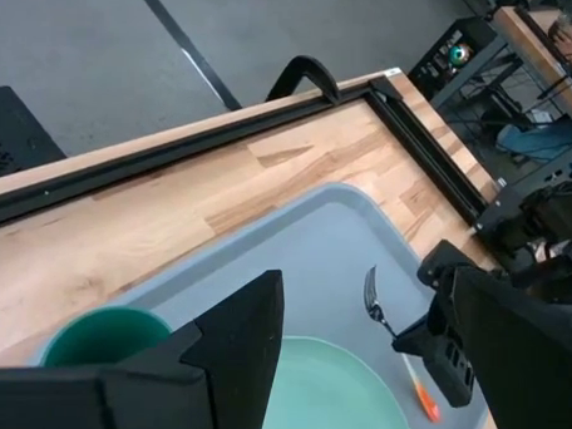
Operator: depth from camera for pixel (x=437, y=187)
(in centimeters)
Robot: 71.7 cm
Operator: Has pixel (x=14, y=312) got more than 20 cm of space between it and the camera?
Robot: Yep
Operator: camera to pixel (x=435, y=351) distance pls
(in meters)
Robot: 0.338 m
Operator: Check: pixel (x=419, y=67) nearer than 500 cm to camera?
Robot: Yep
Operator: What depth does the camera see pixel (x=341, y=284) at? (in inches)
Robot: 19.9 in
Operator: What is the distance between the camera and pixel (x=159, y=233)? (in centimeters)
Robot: 43.5 cm
